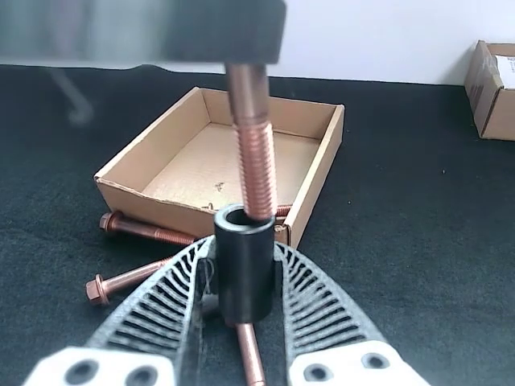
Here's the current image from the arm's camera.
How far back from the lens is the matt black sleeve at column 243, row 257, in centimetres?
Roughly 11.5 cm.
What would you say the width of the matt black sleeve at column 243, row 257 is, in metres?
Looks like 0.019 m.
